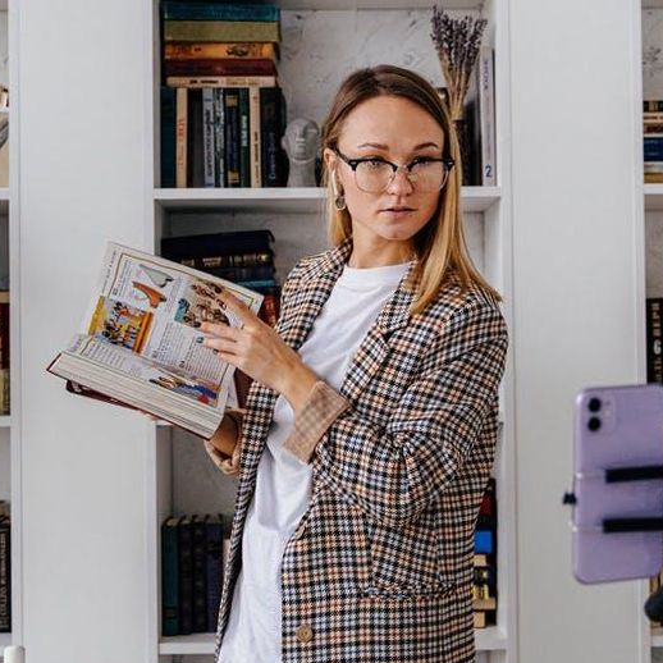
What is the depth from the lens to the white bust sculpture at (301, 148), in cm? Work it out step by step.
Edges: (301, 117), (301, 187)
Actual size parallel to the image plane ~ 15.6 cm
Apparent size = 187 - 117 = 70 px
Focal length ~ 980 px
Distance = focal length * actual size / apparent size = 980 * 15.6 / 70 = 218.4 cm
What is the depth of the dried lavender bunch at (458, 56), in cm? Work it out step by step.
Edges: (471, 13), (452, 120)
Actual size parallel to the image plane ~ 23.9 cm
Apparent size = sqrt((471 - 452)**2 + (120 - 13)**2) = 109 px
Distance = focal length * actual size / apparent size = 980 * 23.9 / 109 = 214.9 cm
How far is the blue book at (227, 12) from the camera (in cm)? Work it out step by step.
Edges: (160, 9), (279, 11)
Actual size parallel to the image plane ~ 26.8 cm
Apparent size = sqrt((279 - 160)**2 + (11 - 9)**2) = 119 px
Distance = focal length * actual size / apparent size = 980 * 26.8 / 119 = 220.7 cm
